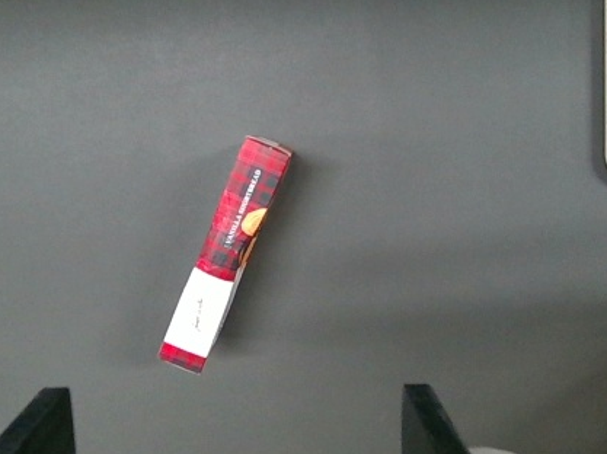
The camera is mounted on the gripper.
sensor-to-spot at (182, 335) distance	494 mm
depth to the spot at (302, 294)	572 mm
the spot at (82, 453) z-depth	605 mm
point-to-point distance the spot at (302, 294)–the spot at (491, 57)	294 mm
distance camera to the spot at (491, 57)	543 mm
distance camera to the spot at (144, 56)	534 mm
distance between the spot at (82, 453) and the spot at (144, 56)	426 mm
